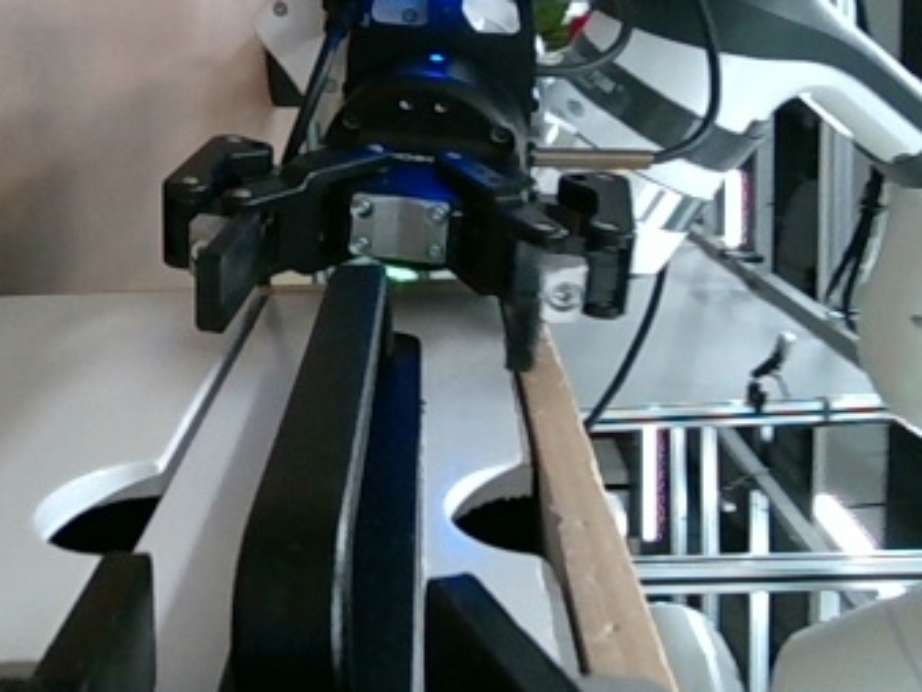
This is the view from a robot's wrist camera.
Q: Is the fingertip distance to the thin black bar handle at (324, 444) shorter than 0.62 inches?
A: no
